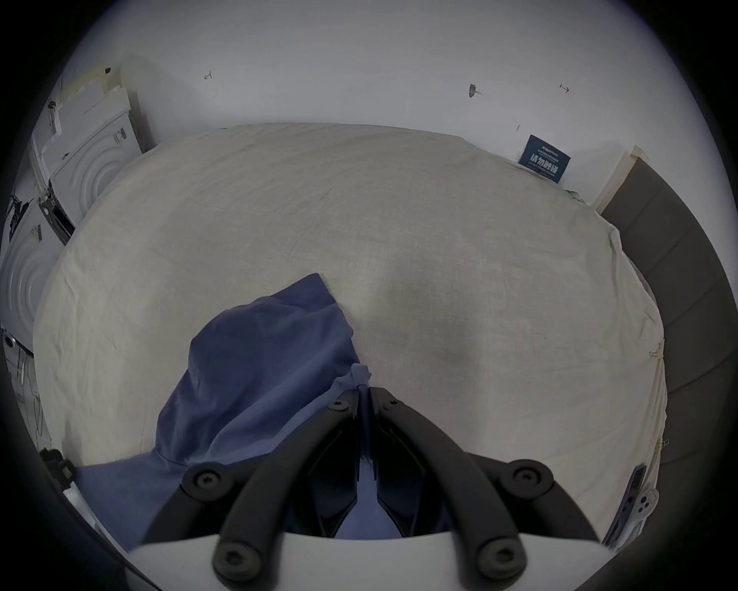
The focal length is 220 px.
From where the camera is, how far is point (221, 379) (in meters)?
0.15

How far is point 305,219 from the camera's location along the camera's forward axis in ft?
0.86

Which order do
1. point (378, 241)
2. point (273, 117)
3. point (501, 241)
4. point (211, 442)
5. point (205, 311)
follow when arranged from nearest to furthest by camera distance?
point (211, 442), point (205, 311), point (378, 241), point (501, 241), point (273, 117)

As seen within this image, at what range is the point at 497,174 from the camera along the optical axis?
405 mm

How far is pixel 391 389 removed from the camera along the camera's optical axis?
0.17 m

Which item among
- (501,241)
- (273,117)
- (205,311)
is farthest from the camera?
(273,117)

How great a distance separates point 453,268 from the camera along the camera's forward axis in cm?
23.6

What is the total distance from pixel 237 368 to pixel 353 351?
0.331ft

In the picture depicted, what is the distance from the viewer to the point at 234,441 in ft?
0.41

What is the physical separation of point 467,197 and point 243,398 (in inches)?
16.04

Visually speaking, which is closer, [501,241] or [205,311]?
[205,311]

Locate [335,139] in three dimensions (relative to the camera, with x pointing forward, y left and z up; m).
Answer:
(0.423, 0.080, 0.365)

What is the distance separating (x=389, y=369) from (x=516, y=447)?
14.8 centimetres

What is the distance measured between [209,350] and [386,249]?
8.20 inches

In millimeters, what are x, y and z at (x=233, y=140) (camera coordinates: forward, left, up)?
(448, 396, 452)

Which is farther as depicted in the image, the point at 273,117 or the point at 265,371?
the point at 273,117

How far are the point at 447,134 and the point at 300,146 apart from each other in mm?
458

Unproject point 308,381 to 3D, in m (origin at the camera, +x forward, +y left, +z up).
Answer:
(0.155, 0.046, -0.065)

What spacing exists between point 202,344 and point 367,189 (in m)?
0.29

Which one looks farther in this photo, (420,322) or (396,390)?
(420,322)

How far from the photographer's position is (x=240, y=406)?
0.14 m

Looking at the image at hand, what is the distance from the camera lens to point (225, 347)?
0.16 metres

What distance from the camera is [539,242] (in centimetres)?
28.1
